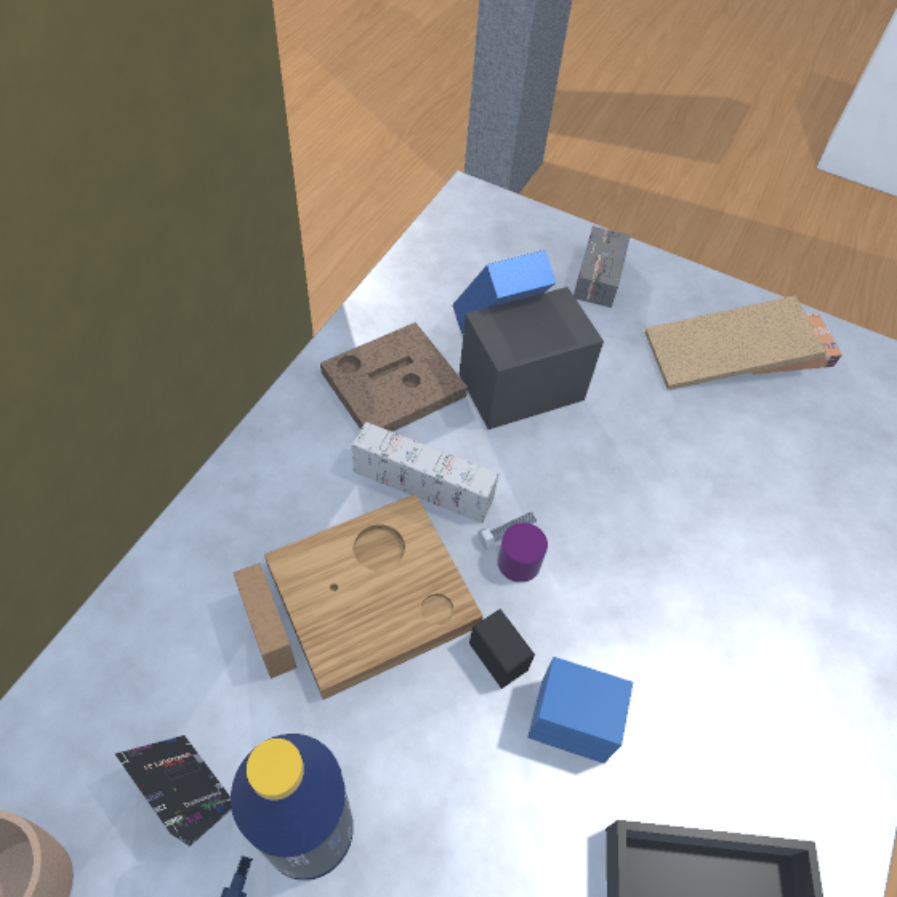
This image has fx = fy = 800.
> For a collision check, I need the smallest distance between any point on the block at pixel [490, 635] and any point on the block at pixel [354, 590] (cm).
0.7 centimeters
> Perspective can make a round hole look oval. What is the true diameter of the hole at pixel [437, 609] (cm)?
2.9 centimeters
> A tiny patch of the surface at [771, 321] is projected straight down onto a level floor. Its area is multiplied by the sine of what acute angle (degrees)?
79°
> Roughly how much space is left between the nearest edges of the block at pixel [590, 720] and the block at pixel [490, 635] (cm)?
1.4 centimeters
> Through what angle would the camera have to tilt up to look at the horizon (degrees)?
56°
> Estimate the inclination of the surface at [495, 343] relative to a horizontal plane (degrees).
1°
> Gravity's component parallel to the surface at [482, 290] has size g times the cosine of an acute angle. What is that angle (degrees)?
0°
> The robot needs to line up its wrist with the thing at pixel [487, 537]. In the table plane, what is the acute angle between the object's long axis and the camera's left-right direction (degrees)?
29°
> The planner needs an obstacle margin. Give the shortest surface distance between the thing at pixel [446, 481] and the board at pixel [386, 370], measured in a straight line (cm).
0.9 centimeters
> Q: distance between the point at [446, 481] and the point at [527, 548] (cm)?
9.9 centimeters
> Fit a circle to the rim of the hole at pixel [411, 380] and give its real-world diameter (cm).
2.0 centimeters
